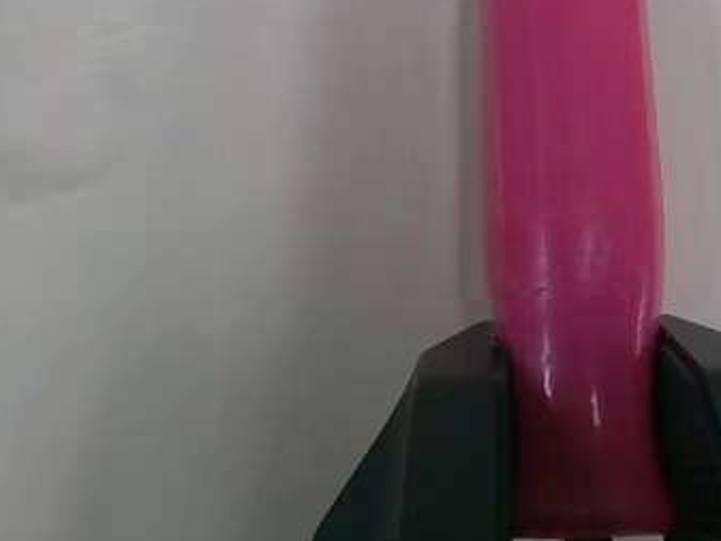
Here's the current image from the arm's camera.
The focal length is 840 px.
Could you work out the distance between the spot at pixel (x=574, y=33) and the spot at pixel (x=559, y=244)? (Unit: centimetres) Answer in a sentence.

The actual distance between the spot at pixel (x=574, y=33) and the spot at pixel (x=559, y=244) is close to 2.6 centimetres.

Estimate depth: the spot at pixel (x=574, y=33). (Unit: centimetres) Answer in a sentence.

Relative to the camera, the spot at pixel (x=574, y=33) sits at a depth of 9.5 centimetres.

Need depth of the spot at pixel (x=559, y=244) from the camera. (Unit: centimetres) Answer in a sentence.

From where the picture was taken, the spot at pixel (x=559, y=244) is about 8.7 centimetres away.

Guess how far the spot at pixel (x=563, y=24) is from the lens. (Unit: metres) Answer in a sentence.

The camera sees the spot at pixel (x=563, y=24) at a depth of 0.095 metres.

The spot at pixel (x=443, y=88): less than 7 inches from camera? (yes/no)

Yes.

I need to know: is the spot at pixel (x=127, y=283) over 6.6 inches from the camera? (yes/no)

No.

